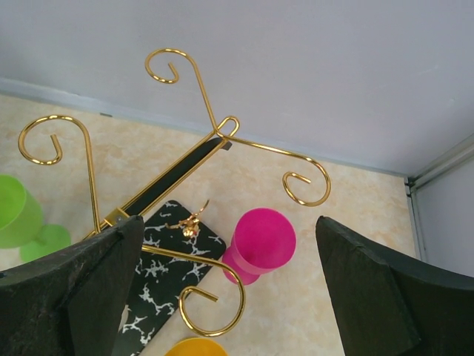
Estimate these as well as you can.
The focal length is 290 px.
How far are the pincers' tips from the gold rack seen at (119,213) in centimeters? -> Around 13.5 cm, I'd say.
